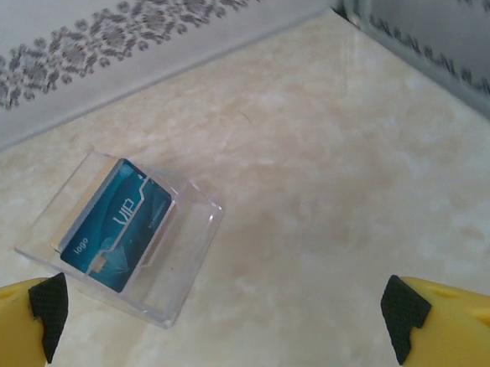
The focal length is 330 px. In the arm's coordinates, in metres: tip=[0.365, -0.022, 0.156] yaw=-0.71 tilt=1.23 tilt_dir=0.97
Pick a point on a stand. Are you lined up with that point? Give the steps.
Stand: pixel (179, 258)
Going straight down, the gripper lands: below the image
Offset right in the image ≈ -0.078 m
Offset up in the image ≈ 0.098 m
Image right, in the arm's axes = (cos(yaw), sin(yaw)) = (cos(-0.71), sin(-0.71)) = (0.758, -0.652)
Image up, in the arm's axes = (-sin(yaw), cos(yaw)) = (0.652, 0.758)
Move = offset right × image right + offset up × image up = -0.078 × (0.758, -0.652) + 0.098 × (0.652, 0.758) = (0.005, 0.125) m
Goal = tip + move = (0.365, -0.022) + (0.005, 0.125) = (0.370, 0.103) m
Distance to move = √(0.005² + 0.125²) = 0.125 m
Lined up (within 0.02 m)? 0.125 ≥ 0.02, so no
